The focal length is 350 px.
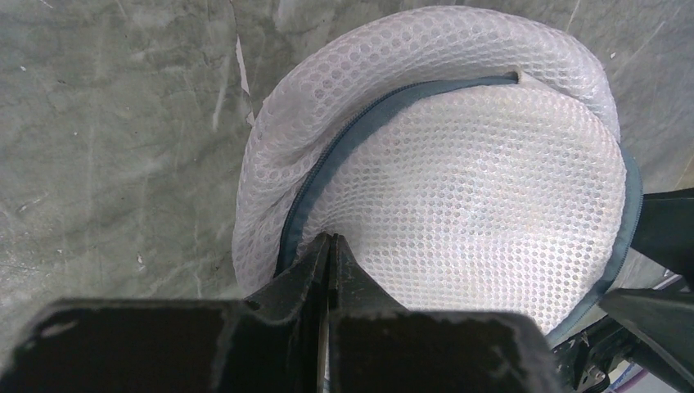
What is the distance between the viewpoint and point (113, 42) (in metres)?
0.10

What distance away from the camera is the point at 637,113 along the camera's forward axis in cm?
23.8

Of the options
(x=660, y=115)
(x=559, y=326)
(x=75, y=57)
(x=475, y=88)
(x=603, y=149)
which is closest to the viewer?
(x=75, y=57)

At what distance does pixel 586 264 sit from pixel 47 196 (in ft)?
0.70

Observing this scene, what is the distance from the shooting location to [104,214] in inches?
4.52

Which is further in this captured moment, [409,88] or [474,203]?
[474,203]

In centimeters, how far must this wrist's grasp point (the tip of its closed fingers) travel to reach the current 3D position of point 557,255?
10.6

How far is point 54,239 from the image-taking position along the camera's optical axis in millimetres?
111

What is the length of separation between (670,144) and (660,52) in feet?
0.30

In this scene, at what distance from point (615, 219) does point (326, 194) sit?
129 mm

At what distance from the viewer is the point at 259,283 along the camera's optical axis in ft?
0.43

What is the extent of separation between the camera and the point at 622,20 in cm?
19.5

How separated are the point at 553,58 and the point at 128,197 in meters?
0.15

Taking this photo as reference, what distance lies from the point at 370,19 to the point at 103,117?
0.315 ft

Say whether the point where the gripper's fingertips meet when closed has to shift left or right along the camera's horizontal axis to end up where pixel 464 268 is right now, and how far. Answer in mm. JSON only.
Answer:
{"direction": "right", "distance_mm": 60}

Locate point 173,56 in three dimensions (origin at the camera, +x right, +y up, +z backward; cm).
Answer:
(-5.3, 4.4, -10.7)

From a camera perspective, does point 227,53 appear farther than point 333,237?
No

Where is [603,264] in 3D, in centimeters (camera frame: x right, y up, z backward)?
(12.1, -3.1, -16.4)

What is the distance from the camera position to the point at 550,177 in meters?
0.14

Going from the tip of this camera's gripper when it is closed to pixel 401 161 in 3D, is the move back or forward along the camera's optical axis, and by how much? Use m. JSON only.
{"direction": "back", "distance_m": 0.023}

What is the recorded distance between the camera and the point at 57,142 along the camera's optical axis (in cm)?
10.2

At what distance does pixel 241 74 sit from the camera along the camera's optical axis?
0.12 meters

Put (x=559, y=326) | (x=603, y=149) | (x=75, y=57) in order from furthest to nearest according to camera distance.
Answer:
(x=559, y=326)
(x=603, y=149)
(x=75, y=57)

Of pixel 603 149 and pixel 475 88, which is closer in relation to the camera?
pixel 475 88

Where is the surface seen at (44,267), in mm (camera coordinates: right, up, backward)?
(-97, -22, -113)

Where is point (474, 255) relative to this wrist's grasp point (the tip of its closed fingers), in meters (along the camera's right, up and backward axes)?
(0.064, -0.008, -0.011)

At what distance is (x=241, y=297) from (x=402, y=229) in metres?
0.07
